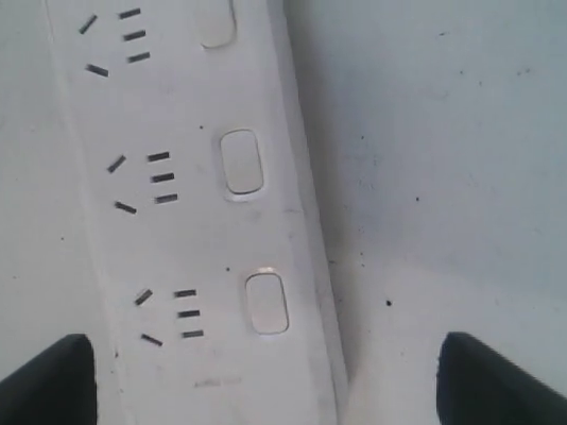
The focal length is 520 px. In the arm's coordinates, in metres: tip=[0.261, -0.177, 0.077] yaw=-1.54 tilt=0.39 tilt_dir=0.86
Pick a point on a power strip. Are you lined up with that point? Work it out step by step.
Power strip: at (179, 89)
Where the gripper would land: (298, 331)
Error right in the picture ~ -0.035 m
Error up in the picture ~ 0.069 m
Picture right, in the arm's axes = (cos(yaw), sin(yaw)) = (cos(-1.54), sin(-1.54)) = (0.031, -1.000)
Picture up, in the arm's axes = (-sin(yaw), cos(yaw)) = (1.000, 0.031)
Move = error right * picture right + error up * picture up = -0.035 * (0.031, -1.000) + 0.069 * (1.000, 0.031) = (0.068, 0.037) m
Goal = tip + move = (0.261, -0.177) + (0.068, 0.037) = (0.329, -0.140) m
Length of the move = sqrt(0.068**2 + 0.037**2) = 0.077 m
Lined up (within 0.02 m)? 0.077 >= 0.02, so no
